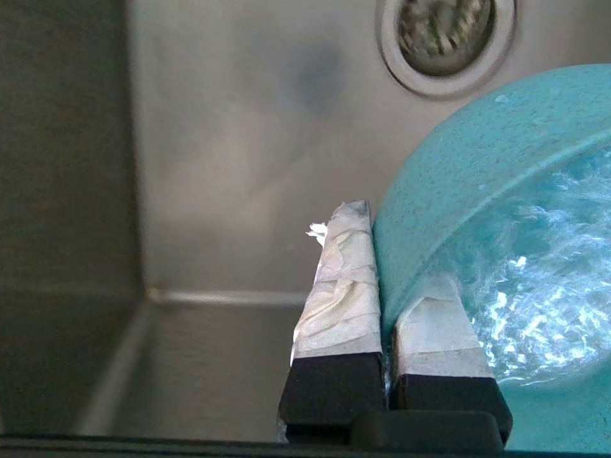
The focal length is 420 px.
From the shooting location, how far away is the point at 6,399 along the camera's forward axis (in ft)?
0.616

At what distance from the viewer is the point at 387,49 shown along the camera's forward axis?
33.4cm

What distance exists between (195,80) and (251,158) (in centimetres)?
7.4

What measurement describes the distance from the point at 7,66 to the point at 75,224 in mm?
101

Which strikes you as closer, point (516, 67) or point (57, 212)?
point (57, 212)

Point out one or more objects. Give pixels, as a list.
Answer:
- bowl [561, 191]

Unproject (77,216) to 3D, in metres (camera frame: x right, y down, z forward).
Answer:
(-0.134, -0.007, 0.253)

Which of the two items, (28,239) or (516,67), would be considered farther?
(516,67)

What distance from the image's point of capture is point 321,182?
14.63 inches

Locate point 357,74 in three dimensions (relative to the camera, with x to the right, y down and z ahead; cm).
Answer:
(4.3, -12.7, 33.9)

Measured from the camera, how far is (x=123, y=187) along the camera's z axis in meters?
0.332

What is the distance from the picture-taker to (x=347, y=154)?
365mm

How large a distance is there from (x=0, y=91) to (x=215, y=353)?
23.7cm

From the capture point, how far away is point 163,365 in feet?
1.093

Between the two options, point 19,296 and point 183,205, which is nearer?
point 19,296

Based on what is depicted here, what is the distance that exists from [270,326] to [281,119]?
180 mm

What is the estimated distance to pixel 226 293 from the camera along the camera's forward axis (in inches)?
15.69

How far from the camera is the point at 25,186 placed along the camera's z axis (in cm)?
19.4
